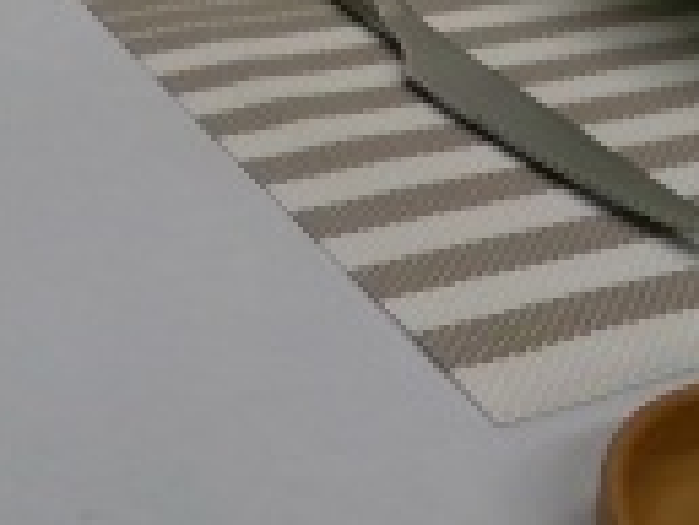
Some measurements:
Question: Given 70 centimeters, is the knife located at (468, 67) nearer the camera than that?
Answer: Yes

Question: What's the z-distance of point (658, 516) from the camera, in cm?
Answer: About 19.2 centimeters from the camera.

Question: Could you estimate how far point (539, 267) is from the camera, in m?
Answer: About 0.255 meters from the camera.

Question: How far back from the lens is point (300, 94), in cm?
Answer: 30.4 centimeters or so.

